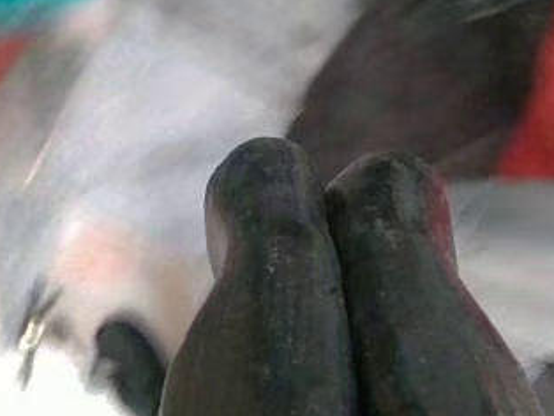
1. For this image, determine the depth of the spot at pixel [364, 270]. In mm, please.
About 71 millimetres.
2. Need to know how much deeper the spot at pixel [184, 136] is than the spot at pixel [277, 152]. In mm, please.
About 791 millimetres.
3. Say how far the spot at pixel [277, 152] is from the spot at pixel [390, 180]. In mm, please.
About 16 millimetres.
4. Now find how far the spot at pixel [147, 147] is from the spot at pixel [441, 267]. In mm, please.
About 807 millimetres.
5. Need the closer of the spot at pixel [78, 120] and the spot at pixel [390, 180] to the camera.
The spot at pixel [390, 180].
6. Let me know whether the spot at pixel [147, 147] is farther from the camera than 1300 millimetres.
No.
